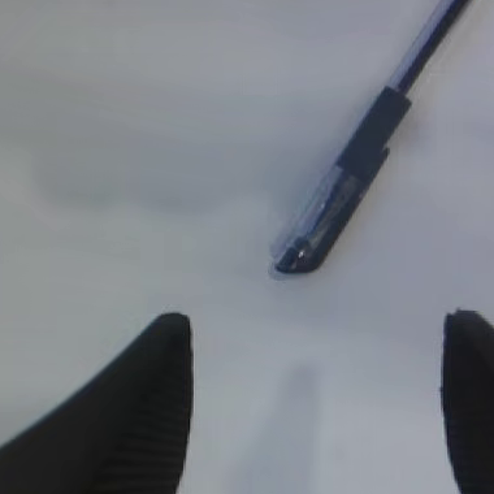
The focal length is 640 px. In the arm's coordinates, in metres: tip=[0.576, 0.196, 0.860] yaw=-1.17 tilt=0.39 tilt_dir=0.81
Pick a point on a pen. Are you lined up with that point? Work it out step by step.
Pen: pixel (337, 198)
Going straight down, the gripper lands at: (358, 283)
Offset right in the image ≈ -0.006 m
Offset up in the image ≈ 0.029 m
Image right, in the arm's axes = (cos(yaw), sin(yaw)) = (cos(-1.17), sin(-1.17)) = (0.390, -0.921)
Image up, in the arm's axes = (-sin(yaw), cos(yaw)) = (0.921, 0.390)
Move = offset right × image right + offset up × image up = -0.006 × (0.390, -0.921) + 0.029 × (0.921, 0.390) = (0.024, 0.017) m
Goal = tip + move = (0.576, 0.196) + (0.024, 0.017) = (0.600, 0.213) m
Distance to move = √(0.024² + 0.017²) = 0.029 m
Lined up (within 0.02 m)? 0.029 ≥ 0.02, so no
